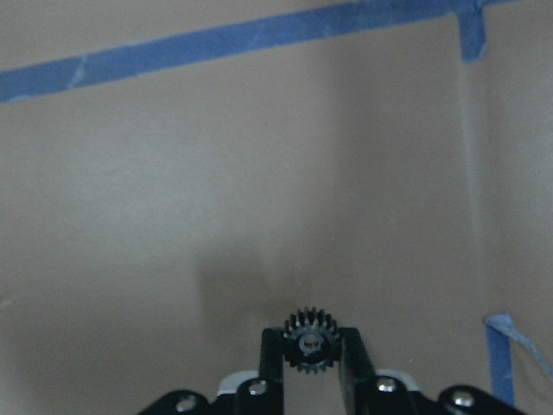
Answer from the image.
Ignore everything else; how wide is the bearing gear at column 312, row 335? Reply in plain English.
Answer:
A grasp on the bearing gear at column 312, row 335 requires a jaw opening of about 0.021 m.
